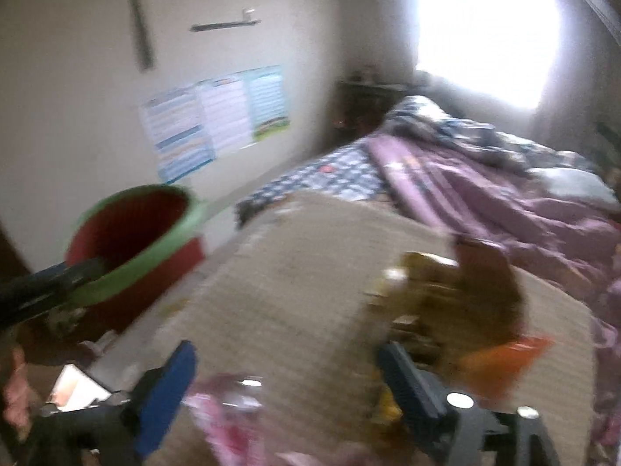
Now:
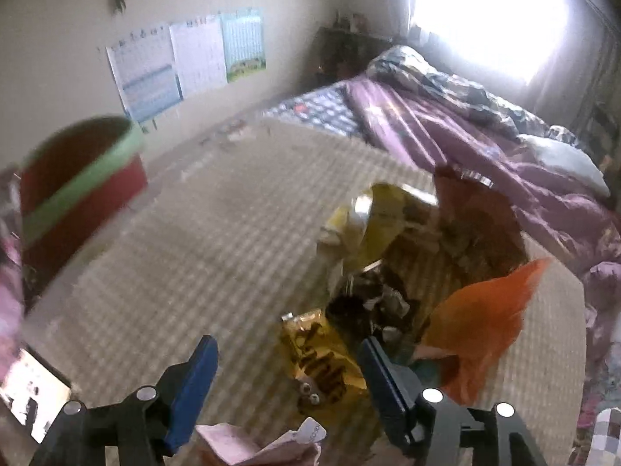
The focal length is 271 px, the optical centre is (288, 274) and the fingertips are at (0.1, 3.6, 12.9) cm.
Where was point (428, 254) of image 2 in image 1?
[450, 307]
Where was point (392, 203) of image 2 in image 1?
[420, 269]
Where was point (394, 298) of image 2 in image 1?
[425, 343]
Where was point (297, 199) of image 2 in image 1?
[344, 268]
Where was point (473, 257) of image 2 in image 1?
[484, 306]
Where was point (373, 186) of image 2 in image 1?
[405, 255]
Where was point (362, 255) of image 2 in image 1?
[400, 312]
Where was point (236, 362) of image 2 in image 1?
[310, 400]
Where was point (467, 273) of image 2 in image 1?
[481, 320]
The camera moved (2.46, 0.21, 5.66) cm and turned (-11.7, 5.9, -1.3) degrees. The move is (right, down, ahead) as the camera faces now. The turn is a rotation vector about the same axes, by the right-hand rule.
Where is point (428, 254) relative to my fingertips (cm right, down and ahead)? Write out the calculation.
In image 1: (450, 307)
Lens distortion: too large to triangulate
Depth ≈ 19.6 cm
Right of the camera ≈ 11.2 cm
Down from the camera ≈ -1.6 cm
Offset = (right, down, depth) - fingertips = (11.2, -1.6, 19.6) - (0.1, 3.6, 12.9) = (11.1, -5.2, 6.7) cm
Between the fingers? no
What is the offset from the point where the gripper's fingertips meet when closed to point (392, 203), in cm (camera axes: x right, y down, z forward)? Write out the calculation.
In image 1: (420, 269)
Lens distortion: too large to triangulate
Depth ≈ 19.7 cm
Right of the camera ≈ 8.2 cm
Down from the camera ≈ -5.6 cm
Offset = (right, down, depth) - fingertips = (8.2, -5.6, 19.7) - (0.1, 3.6, 12.9) = (8.1, -9.2, 6.8) cm
Between the fingers? no
